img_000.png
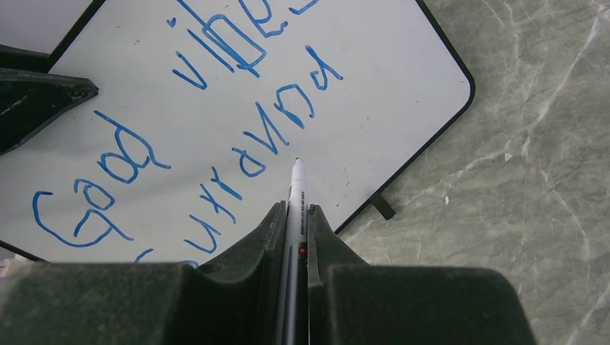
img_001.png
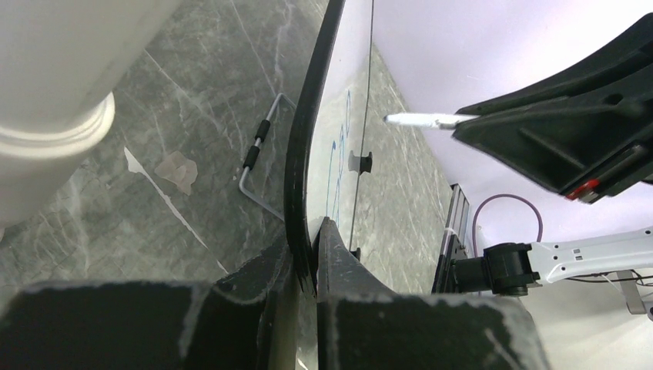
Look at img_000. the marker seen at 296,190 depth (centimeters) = 15.3
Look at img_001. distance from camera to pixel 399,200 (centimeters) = 58.0
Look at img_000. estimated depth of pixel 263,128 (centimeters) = 31.3
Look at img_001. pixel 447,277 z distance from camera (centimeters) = 61.7
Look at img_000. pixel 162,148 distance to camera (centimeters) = 29.7
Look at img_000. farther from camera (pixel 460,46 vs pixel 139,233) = pixel 460,46
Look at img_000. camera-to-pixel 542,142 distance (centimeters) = 30.6
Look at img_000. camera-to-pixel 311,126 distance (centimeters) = 31.7
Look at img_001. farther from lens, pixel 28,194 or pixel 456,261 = pixel 456,261
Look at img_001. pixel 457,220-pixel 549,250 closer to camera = pixel 549,250
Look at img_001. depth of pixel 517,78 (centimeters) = 68.6
